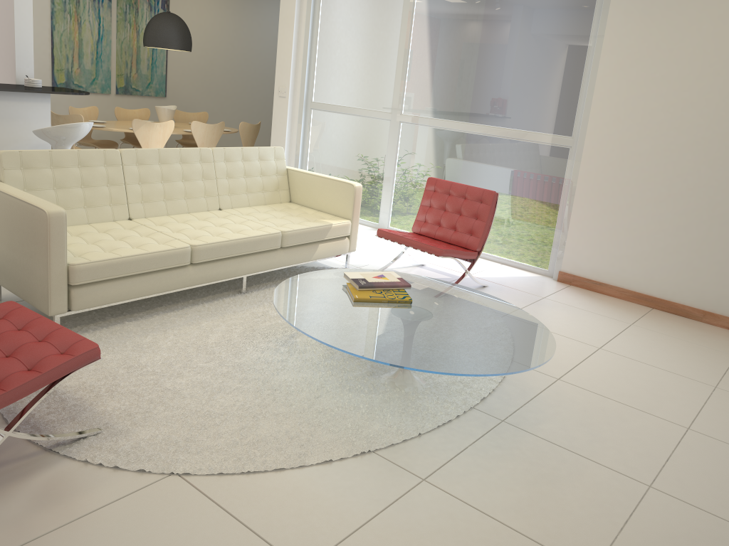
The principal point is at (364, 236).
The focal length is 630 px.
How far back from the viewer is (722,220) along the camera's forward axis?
478 centimetres

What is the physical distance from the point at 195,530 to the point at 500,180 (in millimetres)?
4518

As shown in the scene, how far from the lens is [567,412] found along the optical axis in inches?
128

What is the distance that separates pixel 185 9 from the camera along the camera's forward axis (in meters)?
9.57

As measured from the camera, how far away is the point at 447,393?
10.9 feet

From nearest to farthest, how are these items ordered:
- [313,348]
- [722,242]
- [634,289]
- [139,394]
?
[139,394] < [313,348] < [722,242] < [634,289]

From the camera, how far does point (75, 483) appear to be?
233 cm

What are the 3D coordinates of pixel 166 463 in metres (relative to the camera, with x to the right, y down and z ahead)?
(-0.78, 0.90, 2.49)

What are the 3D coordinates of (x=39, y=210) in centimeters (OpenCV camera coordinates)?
(-170, -13, 330)

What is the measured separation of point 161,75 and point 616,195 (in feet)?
22.9

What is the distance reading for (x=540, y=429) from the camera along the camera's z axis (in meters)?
3.06

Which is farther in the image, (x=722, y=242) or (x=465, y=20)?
(x=465, y=20)

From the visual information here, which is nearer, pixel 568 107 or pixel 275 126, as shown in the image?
pixel 568 107

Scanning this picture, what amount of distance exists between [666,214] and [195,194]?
12.2 feet

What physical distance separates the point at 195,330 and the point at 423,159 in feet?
11.3

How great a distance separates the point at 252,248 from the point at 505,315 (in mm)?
1850

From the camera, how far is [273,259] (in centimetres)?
457

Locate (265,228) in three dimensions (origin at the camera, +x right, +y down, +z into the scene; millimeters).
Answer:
(-728, -53, 4619)

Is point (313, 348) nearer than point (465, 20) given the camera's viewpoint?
Yes

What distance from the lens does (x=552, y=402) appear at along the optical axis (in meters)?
3.36

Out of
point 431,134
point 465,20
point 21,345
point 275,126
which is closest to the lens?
point 21,345

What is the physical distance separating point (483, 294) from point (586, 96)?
2488 millimetres

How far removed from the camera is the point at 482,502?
2.47 metres
